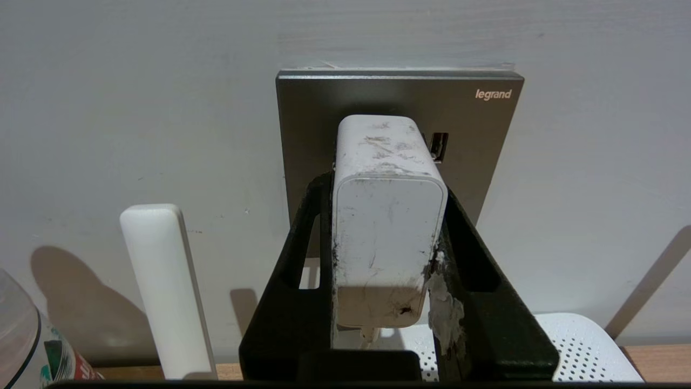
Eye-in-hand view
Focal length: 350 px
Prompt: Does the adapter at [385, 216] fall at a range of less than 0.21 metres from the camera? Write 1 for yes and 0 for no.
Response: 1

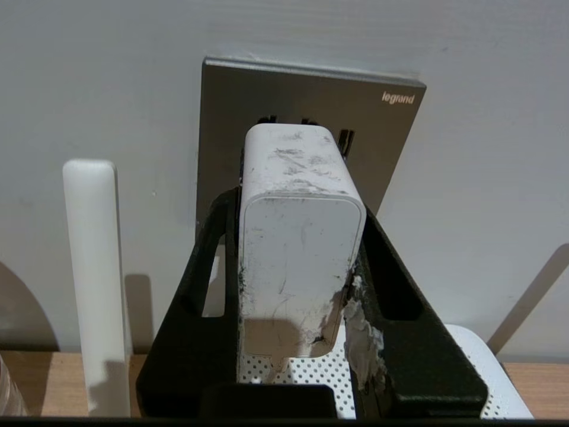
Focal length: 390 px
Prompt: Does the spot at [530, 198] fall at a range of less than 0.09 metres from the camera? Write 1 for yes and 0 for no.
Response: 0

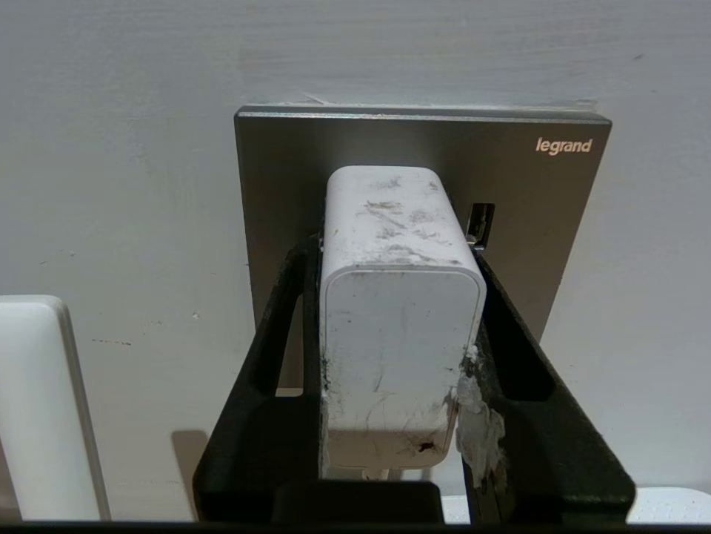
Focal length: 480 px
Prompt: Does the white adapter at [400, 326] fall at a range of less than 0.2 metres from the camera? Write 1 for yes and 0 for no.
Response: 1

